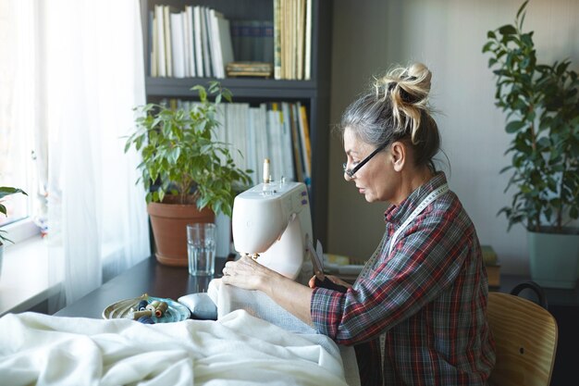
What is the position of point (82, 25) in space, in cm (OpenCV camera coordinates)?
(-65, -52, 235)

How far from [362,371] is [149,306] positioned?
55 cm

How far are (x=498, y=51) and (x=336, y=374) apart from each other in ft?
6.56

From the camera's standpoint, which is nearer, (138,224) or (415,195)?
(415,195)

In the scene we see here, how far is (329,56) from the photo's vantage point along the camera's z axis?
10.1 ft

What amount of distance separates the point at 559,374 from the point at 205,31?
6.05 feet

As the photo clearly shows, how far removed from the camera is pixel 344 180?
3.20 metres

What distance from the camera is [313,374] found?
4.29 feet

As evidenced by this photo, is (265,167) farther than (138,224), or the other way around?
(138,224)

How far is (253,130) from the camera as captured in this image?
2.89m

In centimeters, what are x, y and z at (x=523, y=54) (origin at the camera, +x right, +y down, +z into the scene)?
(87, -51, 278)

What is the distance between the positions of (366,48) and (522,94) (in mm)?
666

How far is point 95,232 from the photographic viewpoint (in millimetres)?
2416

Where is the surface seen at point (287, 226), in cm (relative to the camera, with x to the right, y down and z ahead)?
(-1, 9, 196)

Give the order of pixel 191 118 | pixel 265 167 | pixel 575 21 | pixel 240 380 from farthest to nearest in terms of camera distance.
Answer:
pixel 575 21, pixel 191 118, pixel 265 167, pixel 240 380

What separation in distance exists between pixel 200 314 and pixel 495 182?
1.69 meters

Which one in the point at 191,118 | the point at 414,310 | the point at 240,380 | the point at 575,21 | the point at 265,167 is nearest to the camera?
the point at 240,380

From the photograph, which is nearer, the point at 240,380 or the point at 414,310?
the point at 240,380

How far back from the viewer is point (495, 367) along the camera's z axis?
1899 mm

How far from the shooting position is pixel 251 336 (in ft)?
4.79

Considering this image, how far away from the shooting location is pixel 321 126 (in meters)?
2.86

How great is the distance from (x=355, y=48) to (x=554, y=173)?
942mm

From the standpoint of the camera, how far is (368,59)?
3125 mm
